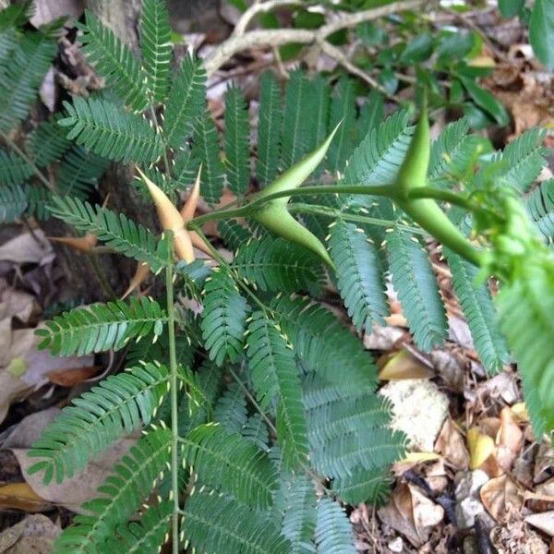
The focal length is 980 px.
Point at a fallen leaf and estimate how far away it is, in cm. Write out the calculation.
Position in the image: (78, 481)
Opposite edges: (31, 487), (136, 441)
Size in the image = √((136 − 31)² + (487 − 441)²) = 115 px
Actual size ≈ 5.2 cm
Distance from the camera = focal length × actual size / size in the image = 980 × 5.2 / 115 = 44.3 cm
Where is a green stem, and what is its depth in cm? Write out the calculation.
Position in the image: (396, 195)
Opposite edges: (197, 217), (496, 214)
Size in the image = √((496 − 197)² + (217 − 214)²) = 299 px
Actual size ≈ 9.3 cm
Distance from the camera = focal length × actual size / size in the image = 980 × 9.3 / 299 = 30.5 cm
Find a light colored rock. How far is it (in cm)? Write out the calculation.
Position in the image: (417, 410)
Opposite edges: (403, 379), (432, 451)
Size in the image = √((432 − 403)² + (451 − 379)²) = 78 px
Actual size ≈ 3.9 cm
Distance from the camera = focal length × actual size / size in the image = 980 × 3.9 / 78 = 49.0 cm
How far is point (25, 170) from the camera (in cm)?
48.0
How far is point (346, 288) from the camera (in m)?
0.396
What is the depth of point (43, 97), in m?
0.494
